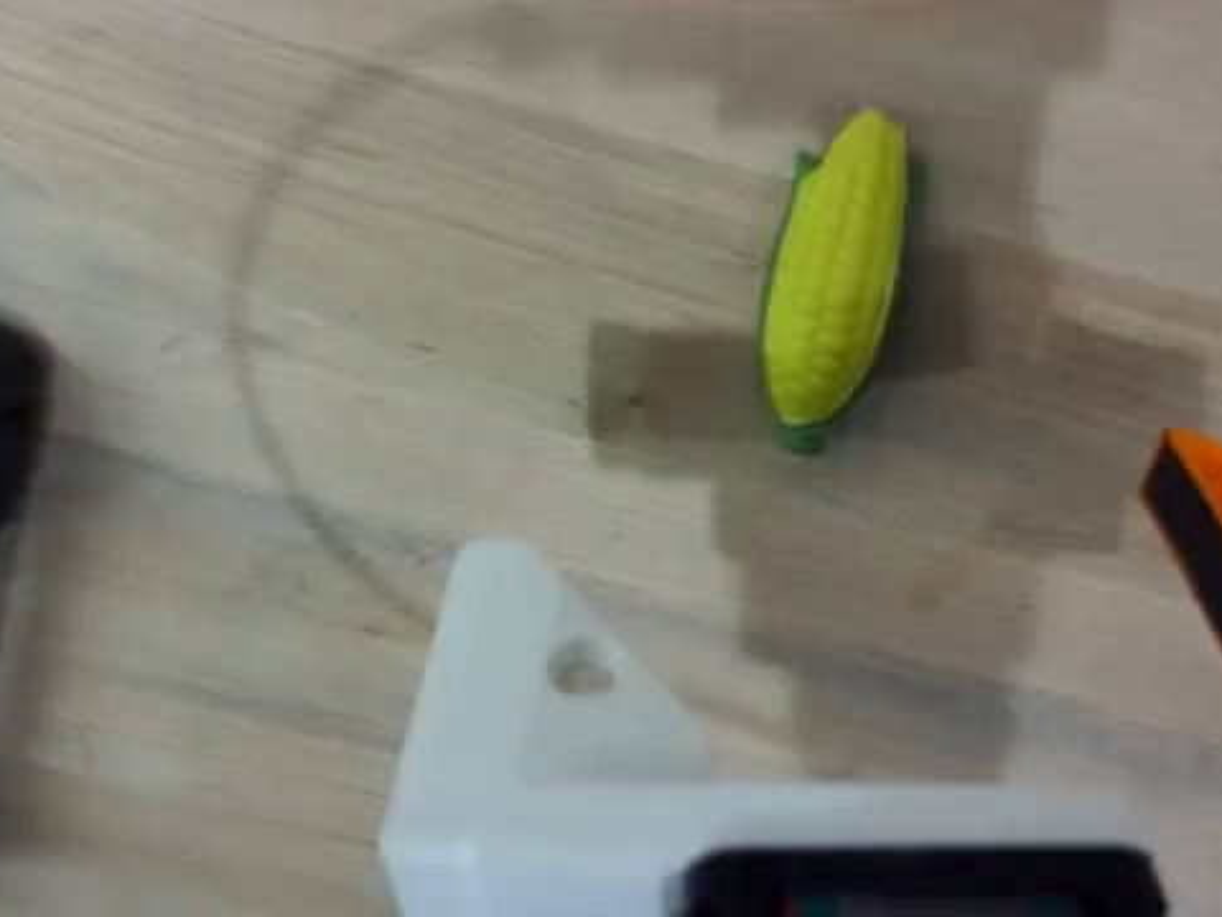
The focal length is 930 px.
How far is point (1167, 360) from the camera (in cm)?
27.6
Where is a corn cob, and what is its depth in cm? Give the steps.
Pixel: (836, 266)
Edge pixels: (792, 452), (874, 107)
Apparent span = sqrt((874 - 792)^2 + (452 - 107)^2) = 355 px
Physical span ≈ 9.5 cm
Depth = focal length * physical span / apparent span = 930 * 9.5 / 355 = 24.9 cm
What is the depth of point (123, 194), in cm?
28.0
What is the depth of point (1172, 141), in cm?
26.3
